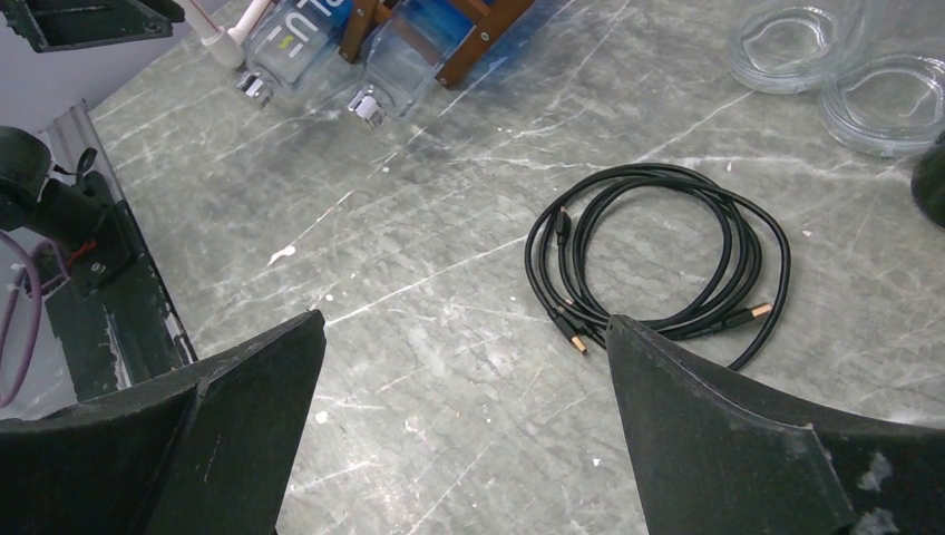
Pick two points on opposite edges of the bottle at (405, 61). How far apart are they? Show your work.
True span ≈ 6.2 cm
Edge pixels: (373, 39), (433, 81)
Span in the image = √((433 - 373)² + (81 - 39)²) = 73 px
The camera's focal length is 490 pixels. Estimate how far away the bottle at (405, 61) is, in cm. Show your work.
Depth = focal length × true span / span in the image = 490 × 6.2 / 73 = 41.6 cm
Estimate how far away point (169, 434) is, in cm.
7.7
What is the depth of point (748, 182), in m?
0.375
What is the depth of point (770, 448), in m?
0.064
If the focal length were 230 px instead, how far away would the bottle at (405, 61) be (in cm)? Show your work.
Depth = focal length × true span / span in the image = 230 × 6.2 / 73 = 19.5 cm
